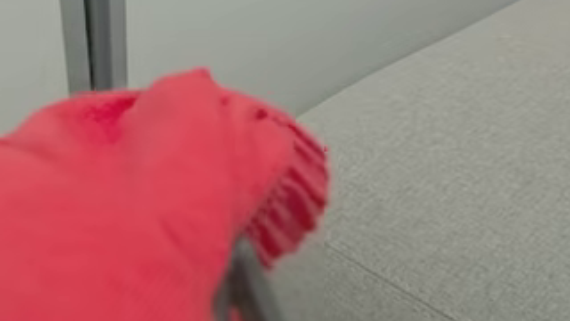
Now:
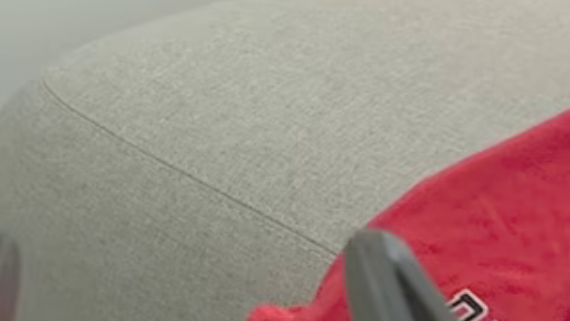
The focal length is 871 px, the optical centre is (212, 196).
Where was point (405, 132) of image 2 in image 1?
out of view
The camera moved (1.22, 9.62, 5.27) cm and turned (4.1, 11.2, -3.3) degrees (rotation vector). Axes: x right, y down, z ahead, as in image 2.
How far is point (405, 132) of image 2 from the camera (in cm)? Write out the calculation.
Match in image 1: out of view, so can't triangulate
Depth ~ 44.3 cm
